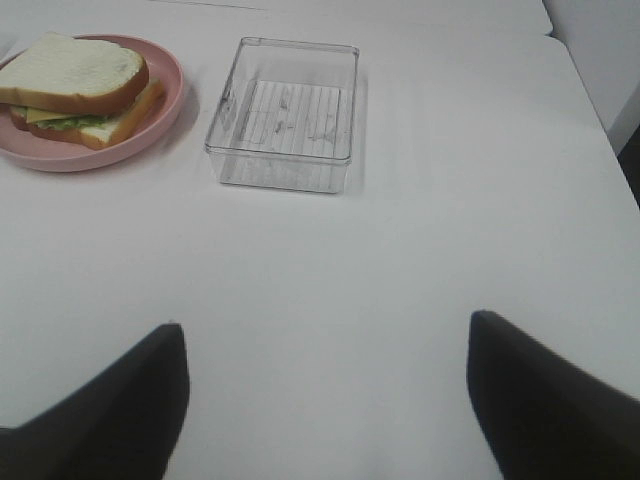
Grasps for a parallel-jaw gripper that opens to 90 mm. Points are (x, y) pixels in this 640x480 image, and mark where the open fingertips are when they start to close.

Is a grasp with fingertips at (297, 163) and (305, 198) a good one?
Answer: Yes

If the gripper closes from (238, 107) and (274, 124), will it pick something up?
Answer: No

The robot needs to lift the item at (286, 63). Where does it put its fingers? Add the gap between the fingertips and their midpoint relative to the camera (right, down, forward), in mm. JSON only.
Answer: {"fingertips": [[215, 95], [250, 111]], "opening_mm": 46, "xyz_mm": [-92, -124, 525]}

